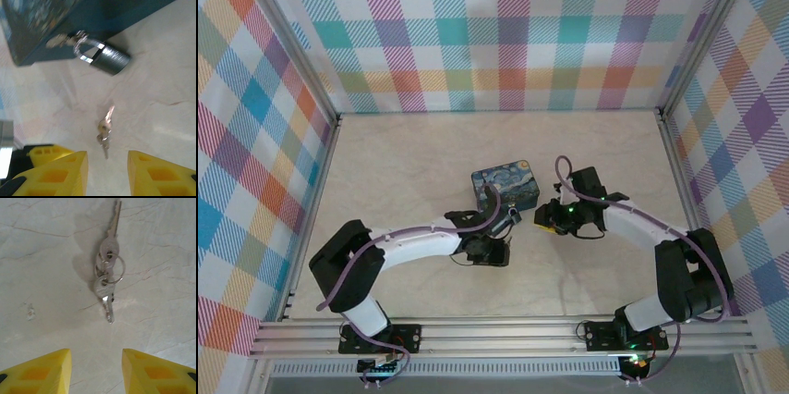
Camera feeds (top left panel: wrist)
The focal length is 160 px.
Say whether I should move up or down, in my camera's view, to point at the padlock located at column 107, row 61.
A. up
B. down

A

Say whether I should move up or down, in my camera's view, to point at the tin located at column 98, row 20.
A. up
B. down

A

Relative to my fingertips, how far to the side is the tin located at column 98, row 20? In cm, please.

0.6 cm to the left

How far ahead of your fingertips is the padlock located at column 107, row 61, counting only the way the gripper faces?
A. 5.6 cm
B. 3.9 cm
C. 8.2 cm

C

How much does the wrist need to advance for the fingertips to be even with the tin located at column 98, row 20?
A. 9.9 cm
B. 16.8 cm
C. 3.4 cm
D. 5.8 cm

D

